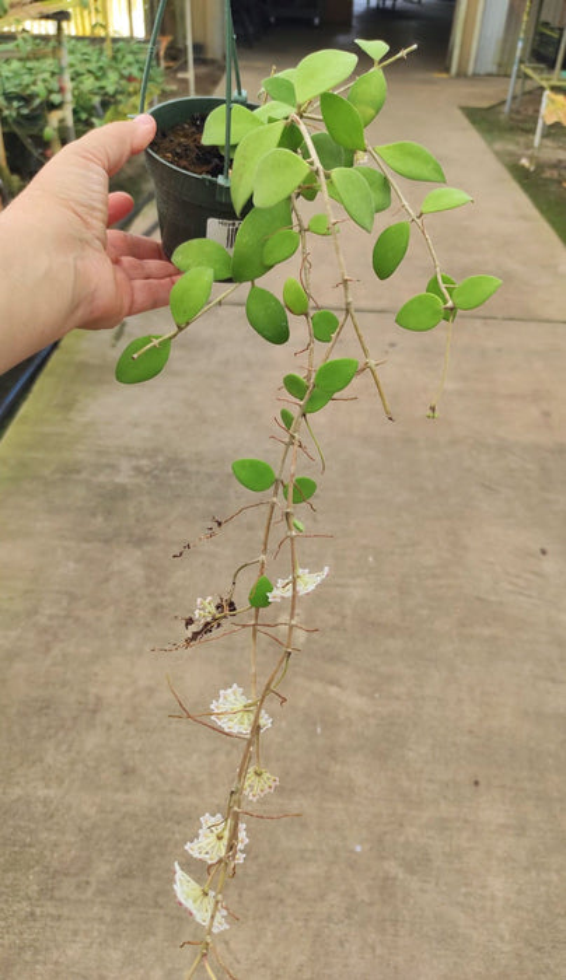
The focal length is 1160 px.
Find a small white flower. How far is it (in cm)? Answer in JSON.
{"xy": [198, 900], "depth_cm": 68.8}
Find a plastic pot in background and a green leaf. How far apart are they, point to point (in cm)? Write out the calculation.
Plastic pot in background: pixel (188, 188), depth ≈ 87.4 cm
Green leaf: pixel (251, 161), depth ≈ 68.3 cm
Difference in the image plane ≈ 6.3 cm
Depth difference = 87.4 - 68.3 = 19.1 cm
Total distance = √(difference in the image plane² + depth difference²) = √(6.3² + 19.1²) = 20.1 cm
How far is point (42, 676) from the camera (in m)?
1.222
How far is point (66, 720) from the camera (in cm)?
117.6
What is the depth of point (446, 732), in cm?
118.0
